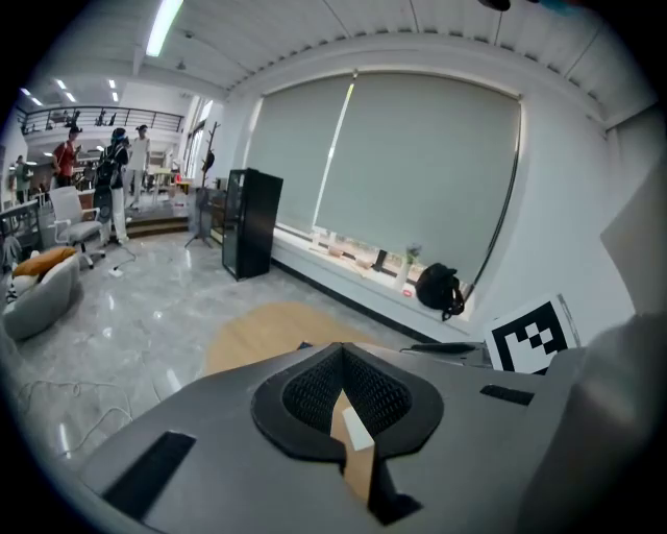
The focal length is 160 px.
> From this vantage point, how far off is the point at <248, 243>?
approx. 4.4 ft
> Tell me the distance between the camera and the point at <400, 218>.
approx. 4.3 ft
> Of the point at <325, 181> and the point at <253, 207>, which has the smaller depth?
the point at <253, 207>
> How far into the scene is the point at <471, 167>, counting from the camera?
approx. 3.1 ft
